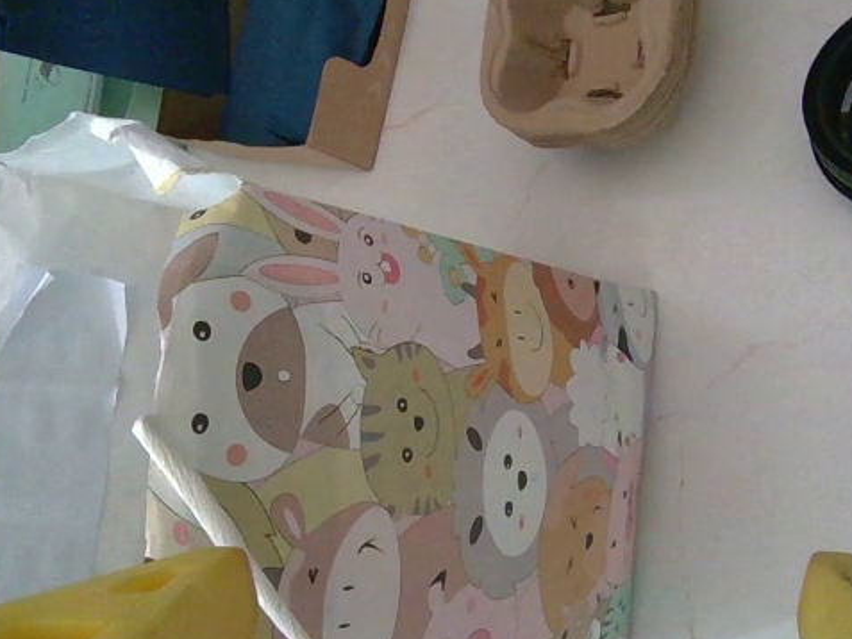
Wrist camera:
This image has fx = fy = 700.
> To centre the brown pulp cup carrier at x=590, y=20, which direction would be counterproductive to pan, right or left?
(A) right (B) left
B
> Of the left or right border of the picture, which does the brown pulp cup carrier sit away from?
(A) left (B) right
A
